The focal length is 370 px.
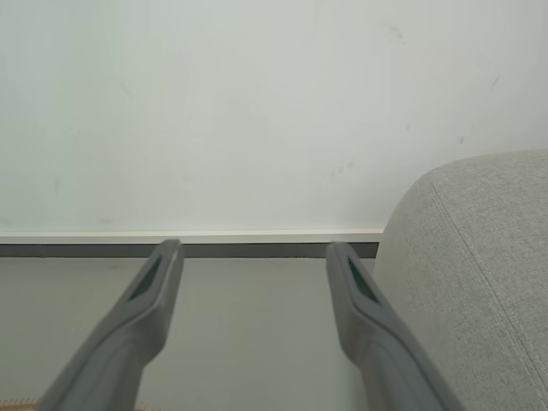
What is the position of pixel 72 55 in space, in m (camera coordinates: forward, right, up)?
(0.590, -0.331, 0.247)

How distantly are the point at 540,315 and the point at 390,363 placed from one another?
21.2 centimetres

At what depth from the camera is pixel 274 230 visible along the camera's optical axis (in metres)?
0.748

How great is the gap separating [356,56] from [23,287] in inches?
31.68

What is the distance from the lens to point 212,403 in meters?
0.521

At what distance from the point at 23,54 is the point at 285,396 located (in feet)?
2.284

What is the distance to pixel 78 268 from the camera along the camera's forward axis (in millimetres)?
797

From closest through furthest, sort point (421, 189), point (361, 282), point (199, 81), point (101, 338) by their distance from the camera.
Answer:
1. point (101, 338)
2. point (361, 282)
3. point (421, 189)
4. point (199, 81)

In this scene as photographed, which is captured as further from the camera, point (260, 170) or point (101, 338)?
point (260, 170)

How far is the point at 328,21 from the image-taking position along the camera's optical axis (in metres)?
0.544

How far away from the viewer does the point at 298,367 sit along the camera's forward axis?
565 mm

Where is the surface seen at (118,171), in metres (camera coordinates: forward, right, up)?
(0.701, -0.305, 0.066)

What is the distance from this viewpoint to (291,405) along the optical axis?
1.684 ft

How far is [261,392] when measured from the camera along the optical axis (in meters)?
0.533

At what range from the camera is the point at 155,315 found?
0.261 feet

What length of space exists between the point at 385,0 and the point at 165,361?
0.646 metres

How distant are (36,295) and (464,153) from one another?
87.8 cm

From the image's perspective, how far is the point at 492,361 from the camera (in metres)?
0.223

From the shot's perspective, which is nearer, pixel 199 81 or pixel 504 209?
pixel 504 209

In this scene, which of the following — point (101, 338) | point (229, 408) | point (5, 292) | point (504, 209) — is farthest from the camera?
point (5, 292)

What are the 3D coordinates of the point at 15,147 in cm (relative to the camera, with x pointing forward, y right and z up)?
(68.6, -50.5, 11.5)

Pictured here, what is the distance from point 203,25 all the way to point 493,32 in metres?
0.423

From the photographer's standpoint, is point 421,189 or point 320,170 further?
point 320,170
